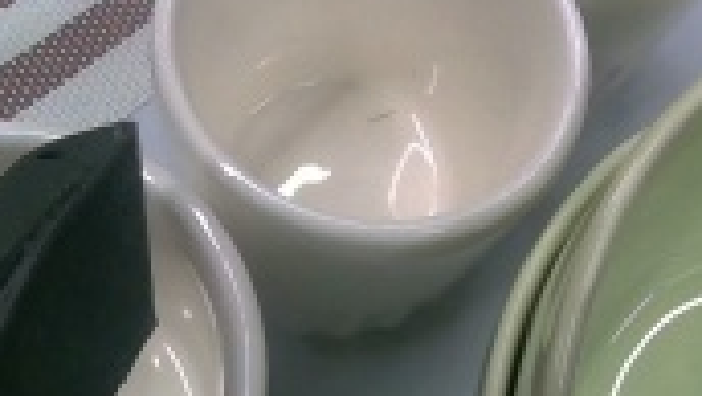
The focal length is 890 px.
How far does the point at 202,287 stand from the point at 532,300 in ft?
0.140

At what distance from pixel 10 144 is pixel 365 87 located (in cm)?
9.4

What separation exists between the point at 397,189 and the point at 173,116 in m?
0.075

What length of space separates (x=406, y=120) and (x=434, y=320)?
0.041 m

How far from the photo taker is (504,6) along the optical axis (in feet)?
0.467

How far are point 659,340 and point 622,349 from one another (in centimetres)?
1.1

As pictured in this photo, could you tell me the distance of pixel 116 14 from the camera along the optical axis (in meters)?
0.196

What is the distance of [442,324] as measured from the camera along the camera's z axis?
0.596 ft

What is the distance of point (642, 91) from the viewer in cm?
20.7

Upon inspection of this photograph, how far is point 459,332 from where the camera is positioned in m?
0.181

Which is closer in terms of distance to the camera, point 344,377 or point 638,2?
point 638,2

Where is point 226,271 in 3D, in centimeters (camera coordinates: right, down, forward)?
(-1.5, 0.9, 10.8)

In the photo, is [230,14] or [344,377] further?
[344,377]

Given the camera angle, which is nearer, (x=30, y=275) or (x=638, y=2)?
(x=30, y=275)

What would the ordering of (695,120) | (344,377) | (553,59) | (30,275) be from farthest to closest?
(344,377) → (553,59) → (695,120) → (30,275)

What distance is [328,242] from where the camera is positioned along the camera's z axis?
0.116 meters

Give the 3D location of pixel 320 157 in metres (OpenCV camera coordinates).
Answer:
(-0.006, -0.009, 0.185)

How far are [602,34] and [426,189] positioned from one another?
49 mm

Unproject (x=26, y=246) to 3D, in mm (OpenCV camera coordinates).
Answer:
(-27, 4, 75)

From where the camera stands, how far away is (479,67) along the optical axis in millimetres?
157

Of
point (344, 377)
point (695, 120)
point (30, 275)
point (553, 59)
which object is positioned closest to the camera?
point (30, 275)

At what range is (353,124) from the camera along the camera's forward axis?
0.186 m

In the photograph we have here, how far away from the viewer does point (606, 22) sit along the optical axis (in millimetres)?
153
